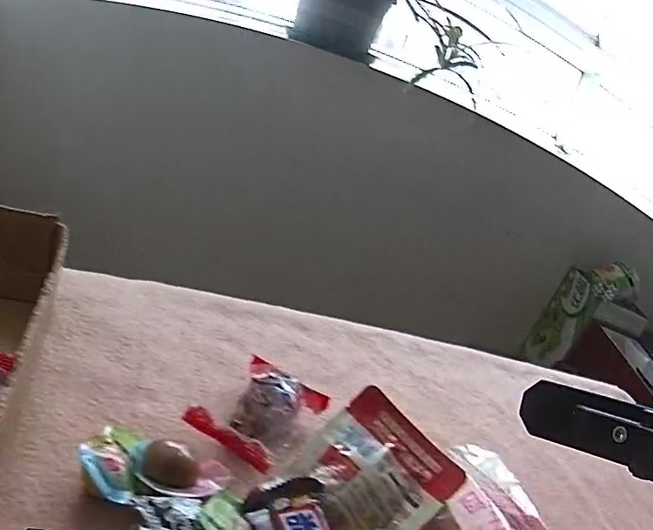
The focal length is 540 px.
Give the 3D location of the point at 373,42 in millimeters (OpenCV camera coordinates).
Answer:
(87, -354, 799)

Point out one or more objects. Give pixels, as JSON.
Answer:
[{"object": "open brown cardboard box", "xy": [12, 341]}]

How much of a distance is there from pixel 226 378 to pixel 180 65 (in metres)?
0.543

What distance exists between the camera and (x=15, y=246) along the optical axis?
0.310 meters

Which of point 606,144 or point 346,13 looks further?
point 606,144

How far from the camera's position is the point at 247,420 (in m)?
0.296

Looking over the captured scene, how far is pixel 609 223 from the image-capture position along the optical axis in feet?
3.446

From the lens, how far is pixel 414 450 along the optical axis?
0.866 feet

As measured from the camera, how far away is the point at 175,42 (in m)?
0.695

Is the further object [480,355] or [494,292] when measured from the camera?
[494,292]

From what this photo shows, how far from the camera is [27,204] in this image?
2.394ft

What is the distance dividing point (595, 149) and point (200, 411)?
2042 mm

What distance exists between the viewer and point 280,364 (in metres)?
0.364

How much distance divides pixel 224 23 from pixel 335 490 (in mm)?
657

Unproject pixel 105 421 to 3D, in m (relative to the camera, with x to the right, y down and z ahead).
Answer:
(-0.116, 0.081, 0.257)

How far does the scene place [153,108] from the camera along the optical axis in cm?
72.9

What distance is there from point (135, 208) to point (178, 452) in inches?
24.42

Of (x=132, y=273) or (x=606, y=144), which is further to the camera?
(x=606, y=144)
